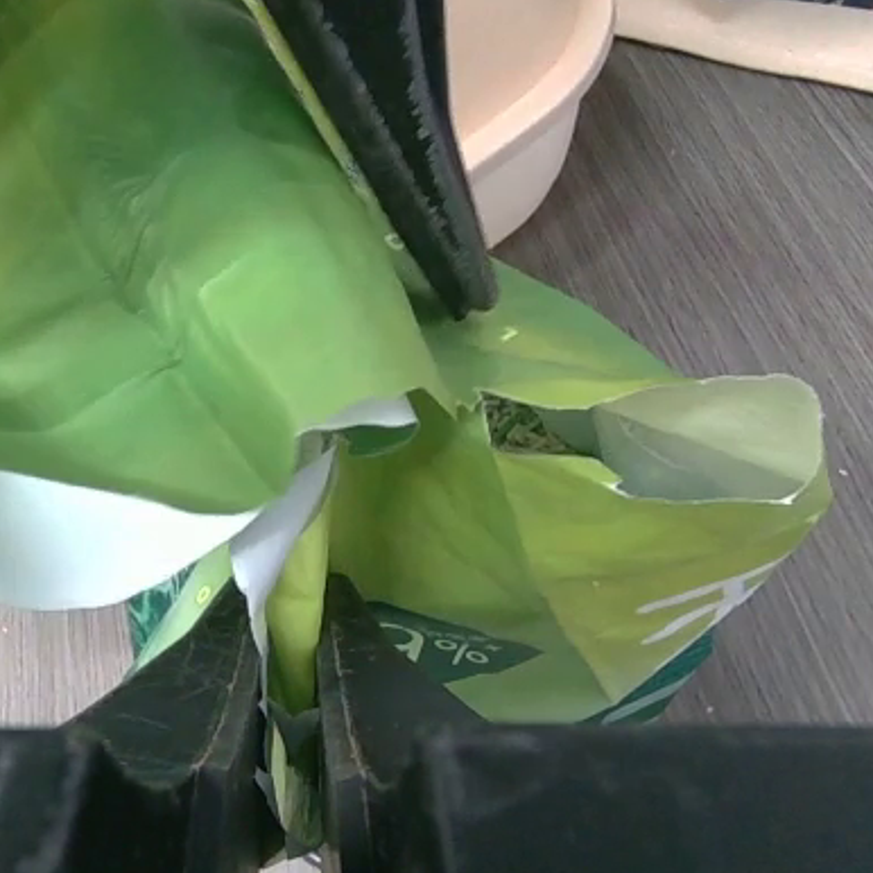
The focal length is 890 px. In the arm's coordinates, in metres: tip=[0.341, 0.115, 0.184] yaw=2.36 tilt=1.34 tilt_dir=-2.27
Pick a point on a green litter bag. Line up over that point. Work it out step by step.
Green litter bag: pixel (109, 272)
Going straight down, the gripper lands at: (290, 592)
Gap right in the image ≈ -0.002 m
Gap up in the image ≈ 0.022 m
Image right, in the arm's axes = (cos(yaw), sin(yaw)) = (cos(2.36), sin(2.36)) = (-0.710, 0.704)
Image up, in the arm's axes = (-sin(yaw), cos(yaw)) = (-0.704, -0.710)
Move = gap right × image right + gap up × image up = -0.002 × (-0.710, 0.704) + 0.022 × (-0.704, -0.710) = (-0.014, -0.017) m
Target = tip + move = (0.341, 0.115) + (-0.014, -0.017) = (0.327, 0.098) m
Distance to move = √((-0.014)² + (-0.017)²) = 0.022 m
Already lined up (within 0.02 m)? 0.022 ≥ 0.02, so no
